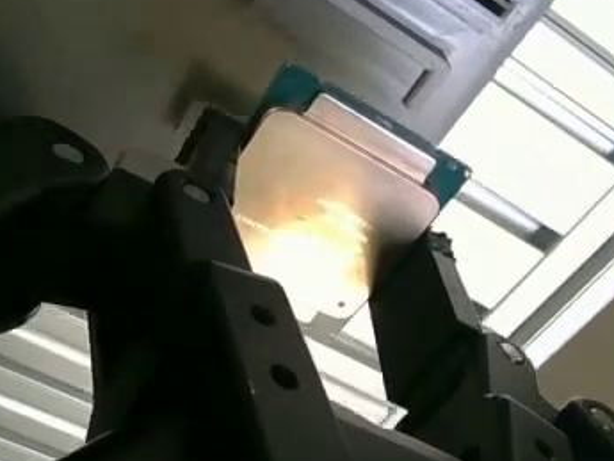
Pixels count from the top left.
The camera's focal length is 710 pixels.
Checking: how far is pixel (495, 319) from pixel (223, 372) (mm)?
216 mm.

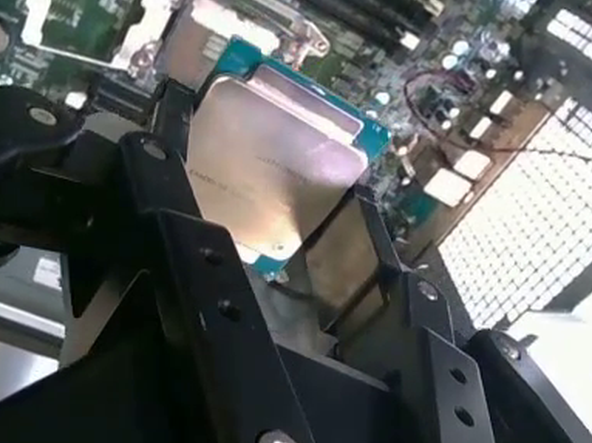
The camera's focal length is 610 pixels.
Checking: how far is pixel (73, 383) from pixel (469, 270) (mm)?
297 mm.

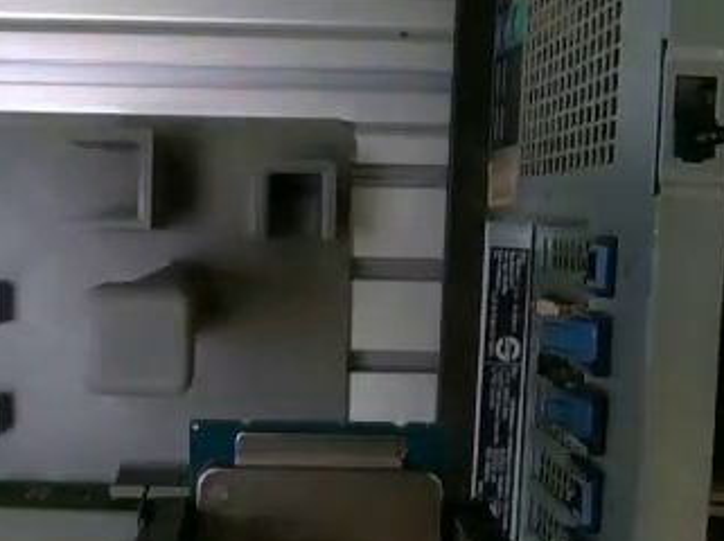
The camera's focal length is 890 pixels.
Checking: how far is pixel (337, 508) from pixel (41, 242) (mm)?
247 mm.

